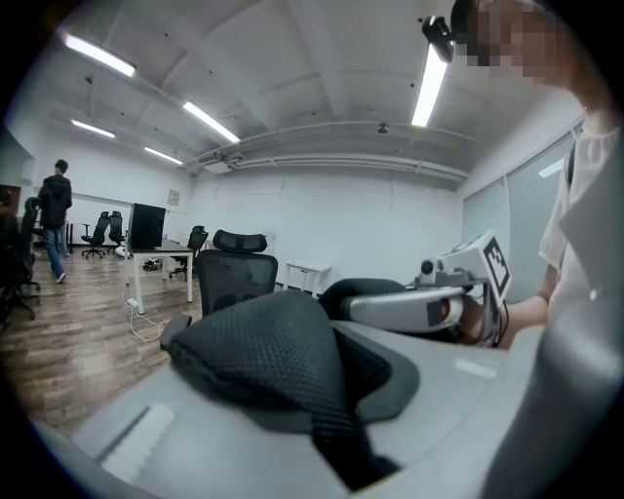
Which is the more distant of the point at column 409, row 270 and the point at column 321, row 188? Tell me briefly. -> My answer is the point at column 321, row 188.
Does the point at column 232, row 148 appear closer to the camera than the point at column 282, row 120 in this picture? (Y/N) -> N
how far past the point at column 193, row 244 is the point at column 288, row 219, depth-wise
Tell me briefly. -> Close to 0.94m.
What is the direct line distance between the point at column 321, row 188 and the point at column 282, row 120? Tell me briefly. -> Around 1.84m.
Along the viewing direction, how far away is the point at column 295, row 119? Tell me briefly. -> The point at column 295, row 119 sits about 2.61m away.
